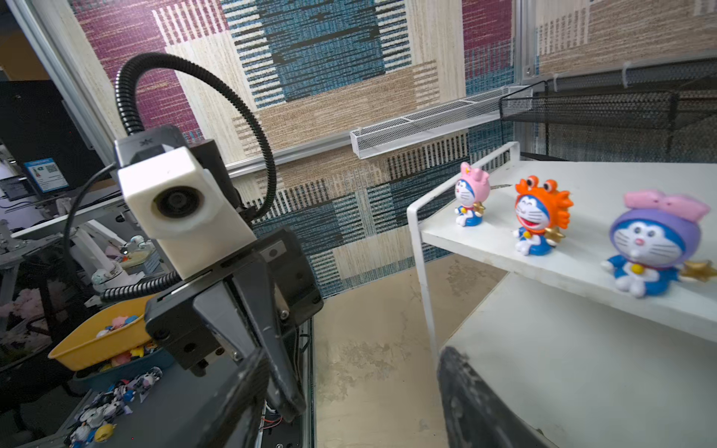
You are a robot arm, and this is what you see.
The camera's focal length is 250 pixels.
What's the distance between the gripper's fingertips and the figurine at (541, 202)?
approximately 15.0 cm

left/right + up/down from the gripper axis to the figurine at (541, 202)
12.1 cm to the right, 2.5 cm up

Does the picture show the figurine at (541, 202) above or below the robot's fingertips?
above

